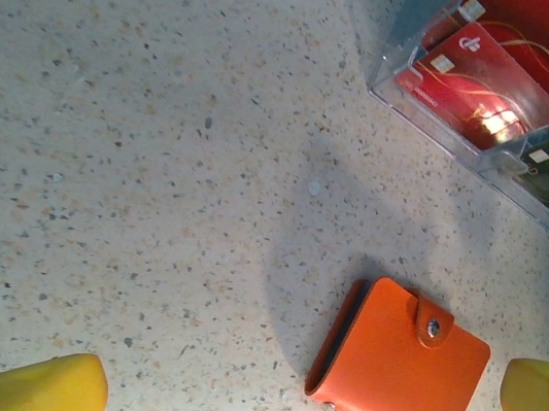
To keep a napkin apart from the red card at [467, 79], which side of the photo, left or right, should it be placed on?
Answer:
left
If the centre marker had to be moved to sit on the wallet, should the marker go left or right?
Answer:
right
